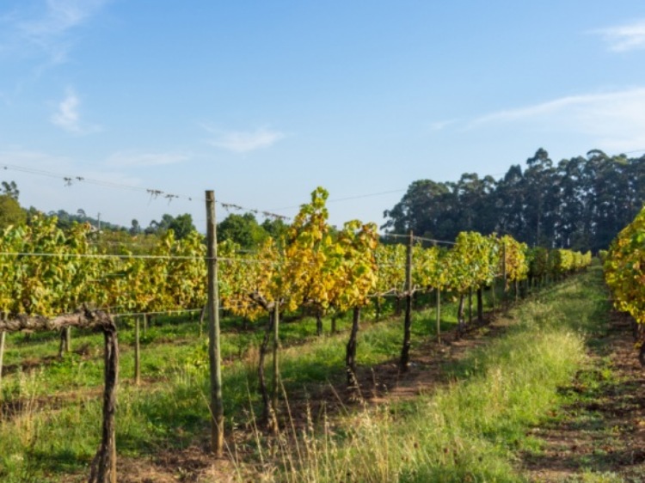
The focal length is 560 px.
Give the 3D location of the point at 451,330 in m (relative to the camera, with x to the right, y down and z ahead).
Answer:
(4.53, 3.14, 19.59)

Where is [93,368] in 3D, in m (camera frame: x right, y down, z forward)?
(-5.63, 3.11, 13.64)

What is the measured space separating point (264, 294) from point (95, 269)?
20.2 ft

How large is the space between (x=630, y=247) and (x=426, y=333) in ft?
33.6

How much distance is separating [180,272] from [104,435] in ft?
33.6

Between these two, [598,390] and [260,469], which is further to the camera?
[598,390]

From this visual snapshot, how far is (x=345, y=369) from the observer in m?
12.6

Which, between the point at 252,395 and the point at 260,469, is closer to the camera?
the point at 260,469

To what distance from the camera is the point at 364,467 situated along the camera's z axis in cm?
528

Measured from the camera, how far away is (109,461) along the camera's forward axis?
5289 millimetres

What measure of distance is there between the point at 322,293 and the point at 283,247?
118 cm

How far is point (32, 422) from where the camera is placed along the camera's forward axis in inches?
283

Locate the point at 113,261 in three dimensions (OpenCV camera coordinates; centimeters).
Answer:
(-552, 54, 1471)

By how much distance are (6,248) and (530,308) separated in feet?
57.3

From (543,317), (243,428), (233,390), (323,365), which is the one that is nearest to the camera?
(243,428)

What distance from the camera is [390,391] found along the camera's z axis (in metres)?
10.8

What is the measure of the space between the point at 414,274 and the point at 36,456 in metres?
13.6

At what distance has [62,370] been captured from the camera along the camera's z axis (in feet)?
42.9

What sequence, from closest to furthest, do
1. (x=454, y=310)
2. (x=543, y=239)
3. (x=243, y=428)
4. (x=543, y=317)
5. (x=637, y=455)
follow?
(x=637, y=455) → (x=243, y=428) → (x=543, y=317) → (x=454, y=310) → (x=543, y=239)

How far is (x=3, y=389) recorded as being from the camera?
1064 cm

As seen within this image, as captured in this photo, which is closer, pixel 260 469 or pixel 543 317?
pixel 260 469

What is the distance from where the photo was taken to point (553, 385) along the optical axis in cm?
965

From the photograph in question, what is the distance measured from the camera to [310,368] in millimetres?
12258
